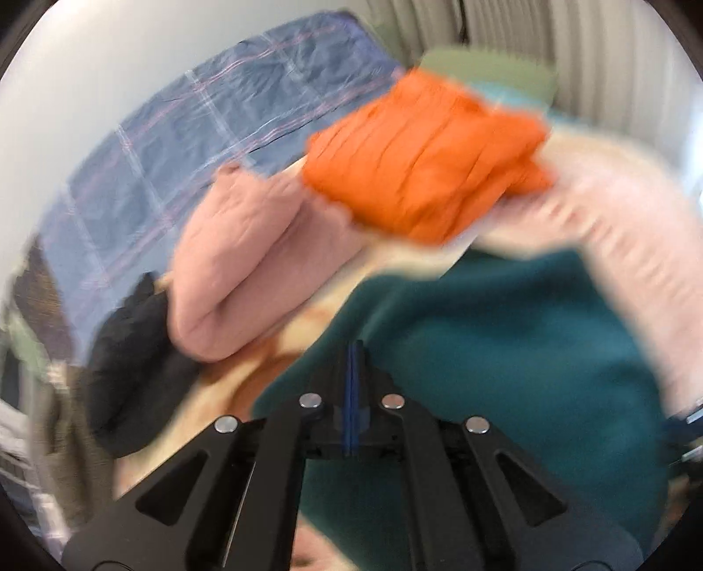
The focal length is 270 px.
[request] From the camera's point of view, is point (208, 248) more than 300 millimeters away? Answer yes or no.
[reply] no
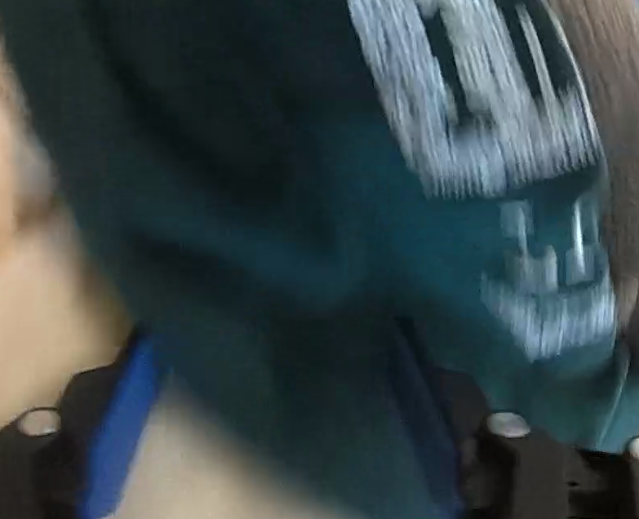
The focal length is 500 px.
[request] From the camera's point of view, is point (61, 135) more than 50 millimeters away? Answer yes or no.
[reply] yes
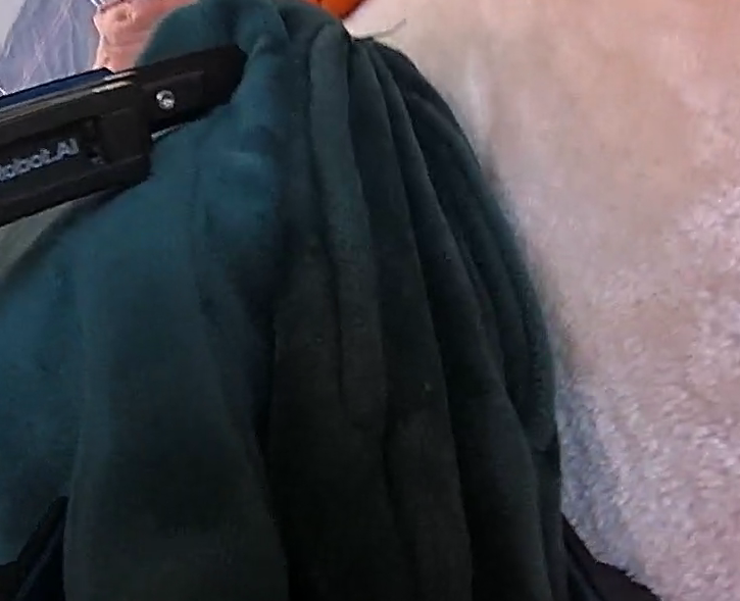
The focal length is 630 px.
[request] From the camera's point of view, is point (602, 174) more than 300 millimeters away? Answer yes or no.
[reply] no
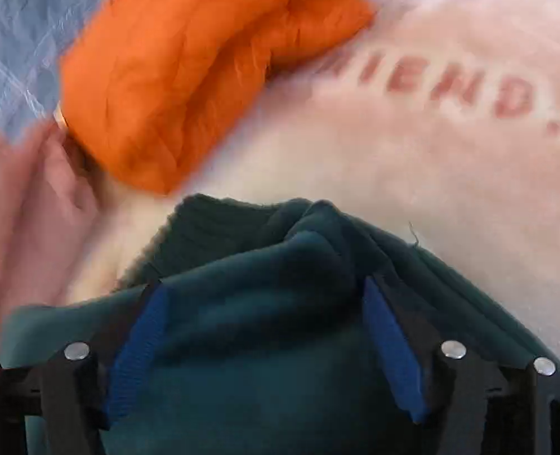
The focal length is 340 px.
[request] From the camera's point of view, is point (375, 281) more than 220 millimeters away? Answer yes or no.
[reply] no
